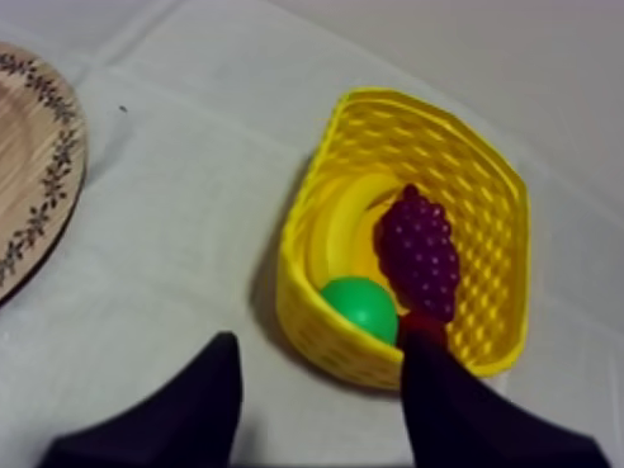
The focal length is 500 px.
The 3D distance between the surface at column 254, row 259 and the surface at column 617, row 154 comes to 19 in.
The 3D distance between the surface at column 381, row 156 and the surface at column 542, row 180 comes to 10 in.
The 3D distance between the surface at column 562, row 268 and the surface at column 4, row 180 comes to 22 in.
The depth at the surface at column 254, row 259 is 15 in.
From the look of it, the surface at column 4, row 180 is 13 in from the camera.
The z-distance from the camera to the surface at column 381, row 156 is 17 in.
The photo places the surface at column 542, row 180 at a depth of 22 in.
